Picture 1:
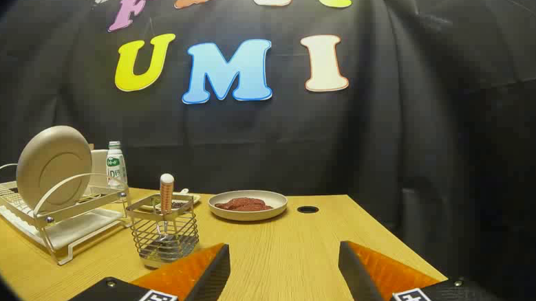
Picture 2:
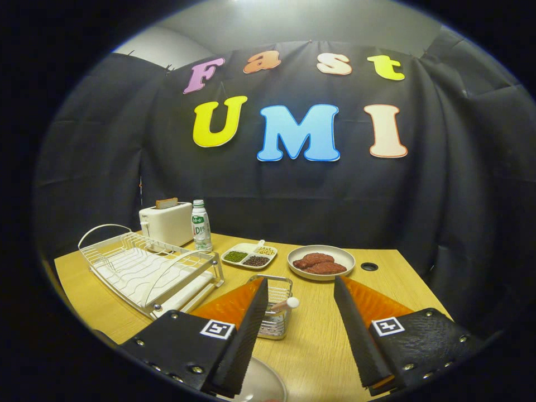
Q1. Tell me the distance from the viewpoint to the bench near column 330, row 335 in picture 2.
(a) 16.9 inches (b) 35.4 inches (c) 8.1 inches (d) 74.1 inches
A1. (c)

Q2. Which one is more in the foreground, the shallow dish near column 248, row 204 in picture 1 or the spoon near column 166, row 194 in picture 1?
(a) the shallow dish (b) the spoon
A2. (b)

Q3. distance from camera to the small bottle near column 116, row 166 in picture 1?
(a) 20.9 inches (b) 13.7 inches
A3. (a)

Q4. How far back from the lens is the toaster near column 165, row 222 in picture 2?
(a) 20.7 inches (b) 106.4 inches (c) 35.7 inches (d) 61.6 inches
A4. (a)

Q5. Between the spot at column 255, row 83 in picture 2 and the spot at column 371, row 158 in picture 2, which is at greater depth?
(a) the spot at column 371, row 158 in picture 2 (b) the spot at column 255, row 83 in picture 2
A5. (b)

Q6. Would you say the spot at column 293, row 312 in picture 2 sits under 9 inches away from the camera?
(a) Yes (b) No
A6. (b)

